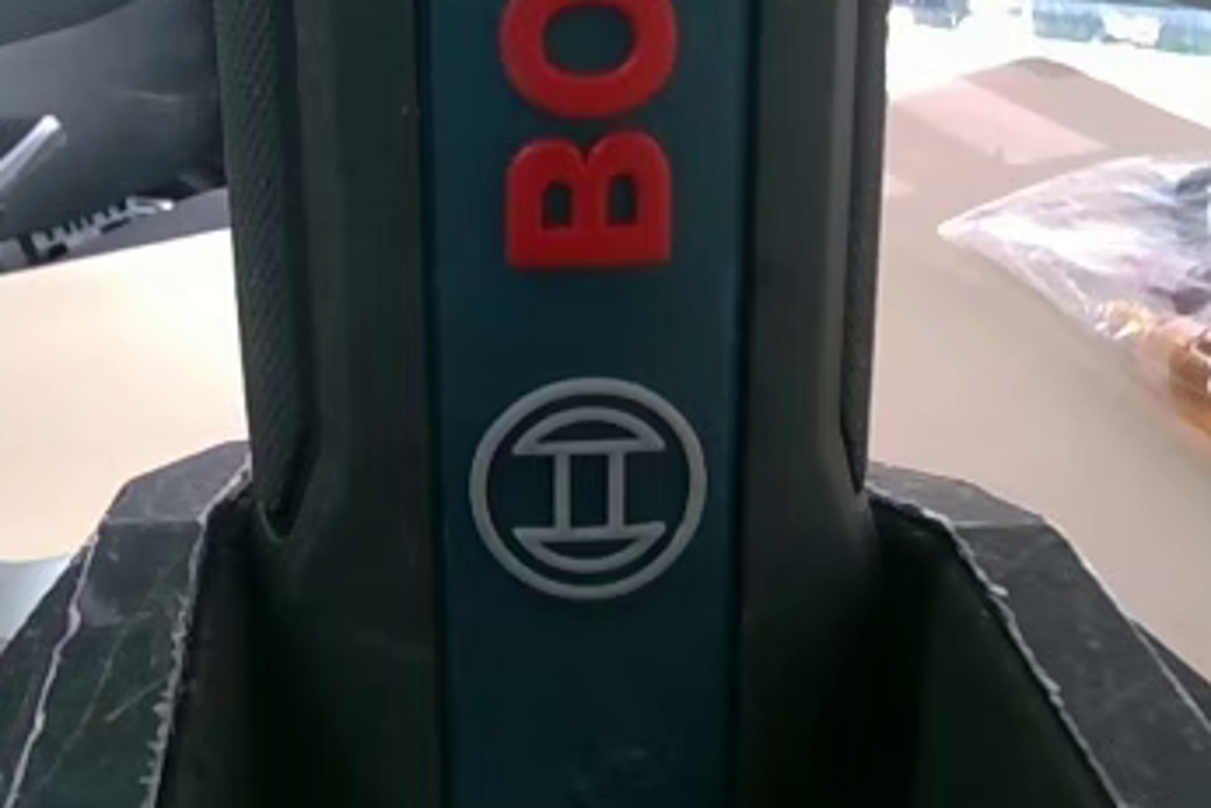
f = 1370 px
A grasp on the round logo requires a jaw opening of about 12 millimeters.
